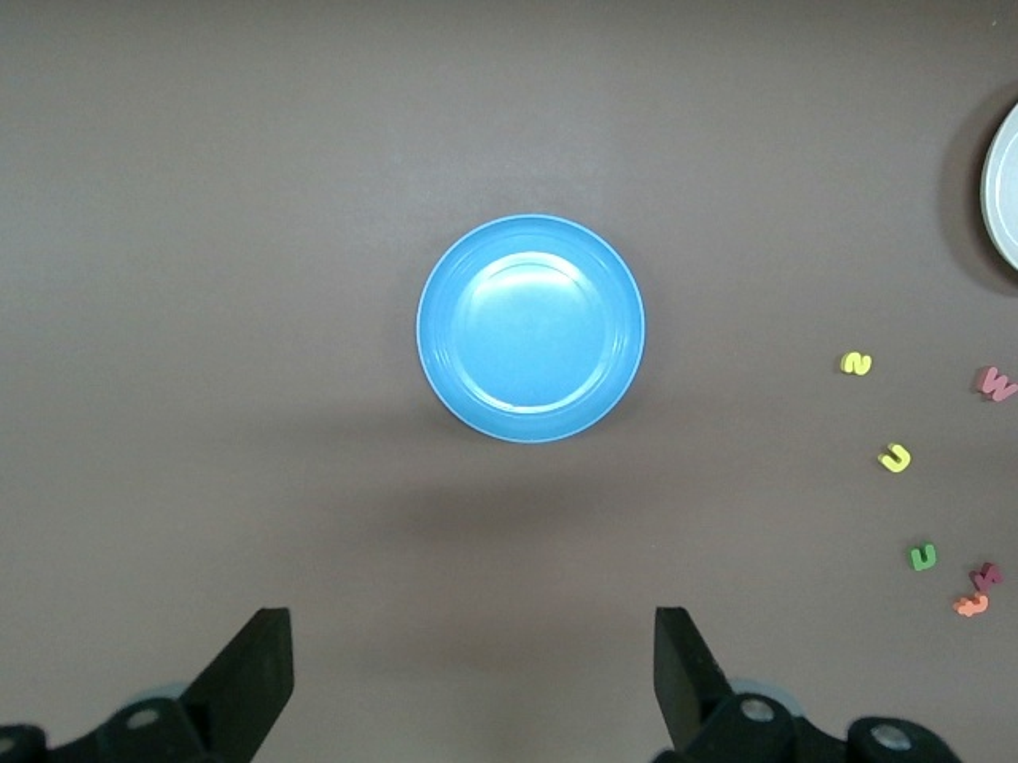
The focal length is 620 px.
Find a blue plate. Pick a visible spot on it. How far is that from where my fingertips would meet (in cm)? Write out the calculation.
Where the fingertips would meet: at (475, 621), depth ~ 16.4 cm
Blue plate: at (532, 309), depth ~ 54.7 cm
Forward = object depth - fingertip depth = 54.7 - 16.4 = 38.3 cm
Right of the fingertips ~ 2.6 cm
Down from the fingertips ~ -13.2 cm
Total distance = sqrt(forward**2 + right**2 + down**2) = sqrt(38.3**2 + 2.6**2 + (-13.2)**2) = 40.6 cm
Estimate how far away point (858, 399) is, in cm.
58.1
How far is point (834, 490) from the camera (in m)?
0.593
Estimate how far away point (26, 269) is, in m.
0.526
